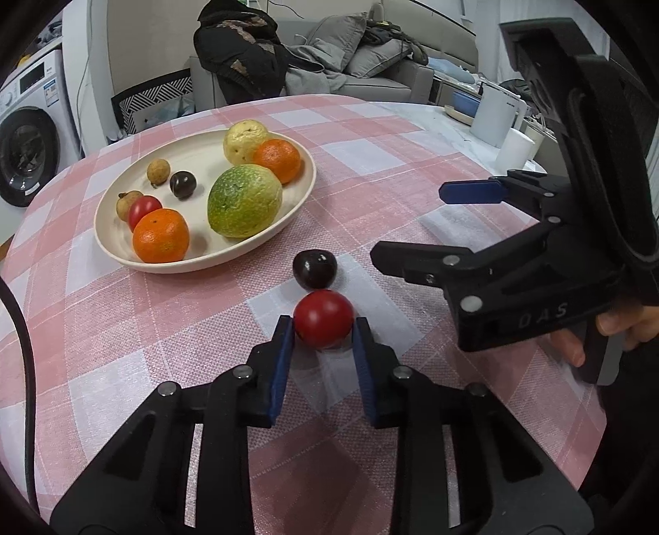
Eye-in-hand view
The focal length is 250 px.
Q1. With the gripper at the image centre, which of its sides is more likely to bump the plate near column 197, row 153, left or right?
A1. left

Q2. First claim: the pale yellow fruit near column 246, row 136 is not nearer the camera than the larger red tomato near column 323, row 316. Second claim: the larger red tomato near column 323, row 316 is not nearer the camera than the pale yellow fruit near column 246, row 136. Which is accurate, the second claim or the first claim?
A2. the first claim

Q3. Sweeping a vertical line from the image's left edge toward its right, would it reach the larger red tomato near column 323, row 316 before the smaller red tomato near column 145, row 205?
A3. no

Q4. Looking from the camera, where would a wedge on the larger red tomato near column 323, row 316 stop it from drifting sideways into the smaller red tomato near column 145, row 205, left or right?
A4. left

